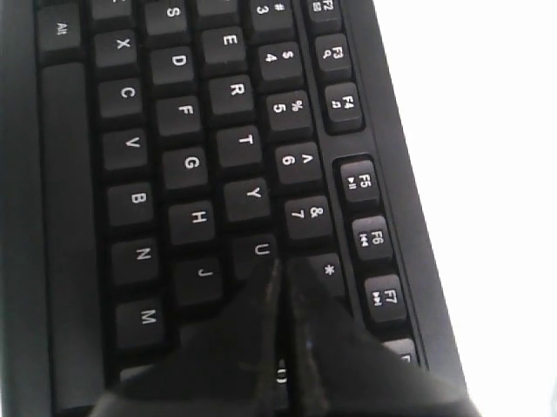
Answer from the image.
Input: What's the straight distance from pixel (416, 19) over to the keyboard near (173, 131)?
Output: 10.8cm
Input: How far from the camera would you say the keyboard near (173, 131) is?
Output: 14.6cm
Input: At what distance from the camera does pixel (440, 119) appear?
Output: 16.7cm
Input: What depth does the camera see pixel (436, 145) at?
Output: 16.4cm
